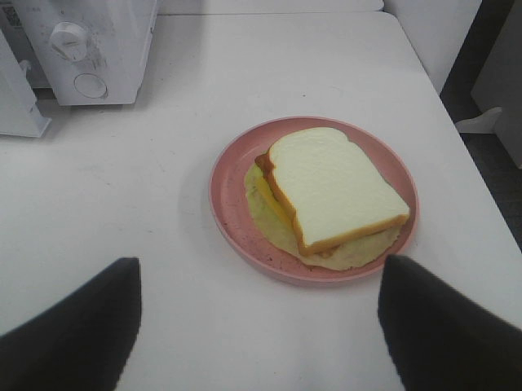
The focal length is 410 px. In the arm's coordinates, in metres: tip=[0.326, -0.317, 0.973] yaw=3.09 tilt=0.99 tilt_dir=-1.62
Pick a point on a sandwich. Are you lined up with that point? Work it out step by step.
Sandwich: at (329, 188)
Going straight down, the gripper lands: below the image
Offset right in the image ~ 0.071 m
Offset up in the image ~ 0.173 m
Image right, in the arm's axes = (cos(yaw), sin(yaw)) = (cos(3.09), sin(3.09)) = (-0.999, 0.052)
Image up, in the arm's axes = (-sin(yaw), cos(yaw)) = (-0.052, -0.999)
Move = offset right * image right + offset up * image up = 0.071 * (-0.999, 0.052) + 0.173 * (-0.052, -0.999) = (-0.080, -0.169) m
Goal = tip + move = (0.326, -0.317) + (-0.080, -0.169) = (0.246, -0.486) m
Distance to move = sqrt((-0.080)**2 + (-0.169)**2) = 0.187 m
Lined up (within 0.02 m)? 0.187 >= 0.02, so no
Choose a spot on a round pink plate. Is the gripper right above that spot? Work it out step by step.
Round pink plate: at (225, 191)
Going straight down, the gripper lands: below the image
Offset right in the image ~ -0.030 m
Offset up in the image ~ 0.199 m
Image right, in the arm's axes = (cos(yaw), sin(yaw)) = (cos(3.09), sin(3.09)) = (-0.999, 0.052)
Image up, in the arm's axes = (-sin(yaw), cos(yaw)) = (-0.052, -0.999)
Move = offset right * image right + offset up * image up = -0.030 * (-0.999, 0.052) + 0.199 * (-0.052, -0.999) = (0.020, -0.200) m
Goal = tip + move = (0.326, -0.317) + (0.020, -0.200) = (0.346, -0.517) m
Distance to move = sqrt(0.020**2 + (-0.200)**2) = 0.201 m
Lined up (within 0.02 m)? 0.201 >= 0.02, so no
